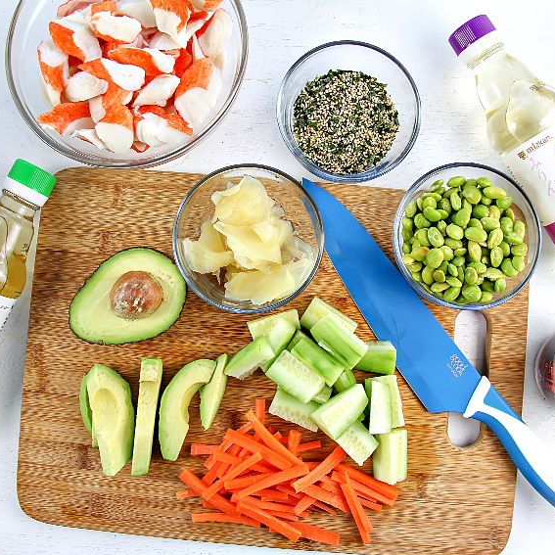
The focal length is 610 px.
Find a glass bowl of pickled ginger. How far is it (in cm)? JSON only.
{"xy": [249, 238], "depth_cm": 40.6}
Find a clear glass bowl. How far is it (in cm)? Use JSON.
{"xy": [206, 210], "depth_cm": 45.3}
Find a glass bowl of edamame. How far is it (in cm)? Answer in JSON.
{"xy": [467, 237], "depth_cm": 41.0}
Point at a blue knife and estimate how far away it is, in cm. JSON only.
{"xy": [432, 352], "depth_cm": 45.6}
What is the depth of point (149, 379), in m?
0.440
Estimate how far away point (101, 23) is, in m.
0.384
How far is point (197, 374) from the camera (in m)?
0.440
